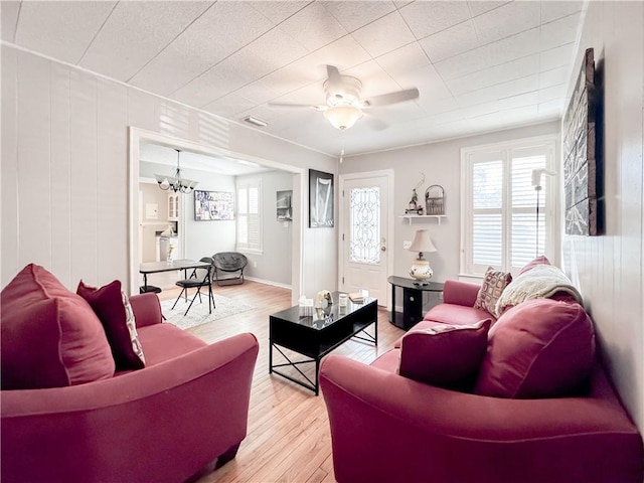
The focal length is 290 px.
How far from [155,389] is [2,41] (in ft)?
8.36

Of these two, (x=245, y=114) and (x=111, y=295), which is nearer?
(x=111, y=295)

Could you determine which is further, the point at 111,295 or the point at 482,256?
the point at 482,256

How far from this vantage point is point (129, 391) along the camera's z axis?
1.14 m

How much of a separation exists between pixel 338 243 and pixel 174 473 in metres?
3.99

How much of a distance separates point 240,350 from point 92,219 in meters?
1.89

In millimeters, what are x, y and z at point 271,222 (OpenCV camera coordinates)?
(-1112, -407, 6395)

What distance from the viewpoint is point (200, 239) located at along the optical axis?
6.44 meters

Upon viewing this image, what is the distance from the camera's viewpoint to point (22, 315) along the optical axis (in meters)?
1.06

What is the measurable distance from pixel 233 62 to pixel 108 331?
1.99 m

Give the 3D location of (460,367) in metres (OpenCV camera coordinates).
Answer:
(0.54, 0.50, 1.15)

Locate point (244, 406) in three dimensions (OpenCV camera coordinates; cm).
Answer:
(-43, 91, 161)

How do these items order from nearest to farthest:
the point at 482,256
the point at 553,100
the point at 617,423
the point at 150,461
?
the point at 617,423 < the point at 150,461 < the point at 553,100 < the point at 482,256

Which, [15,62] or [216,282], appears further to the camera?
[216,282]

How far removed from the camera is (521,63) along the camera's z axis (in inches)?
86.7

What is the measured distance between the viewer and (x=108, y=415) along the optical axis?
108 centimetres

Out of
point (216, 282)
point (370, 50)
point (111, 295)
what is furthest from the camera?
point (216, 282)

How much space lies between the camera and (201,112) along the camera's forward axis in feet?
10.3

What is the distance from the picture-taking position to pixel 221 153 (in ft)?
10.9

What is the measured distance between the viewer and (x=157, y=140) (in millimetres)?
2816

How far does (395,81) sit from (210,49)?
1.45 meters

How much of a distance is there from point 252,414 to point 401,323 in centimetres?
228

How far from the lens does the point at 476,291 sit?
9.44 ft
